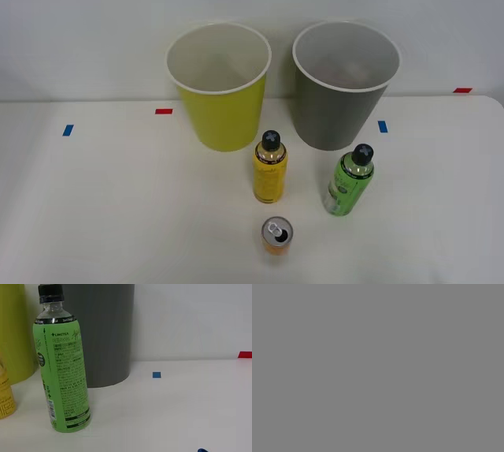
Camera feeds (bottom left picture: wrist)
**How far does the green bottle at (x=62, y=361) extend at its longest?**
20.6 cm.

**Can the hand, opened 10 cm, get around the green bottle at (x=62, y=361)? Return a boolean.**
True

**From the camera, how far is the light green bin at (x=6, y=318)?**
48.6 cm.

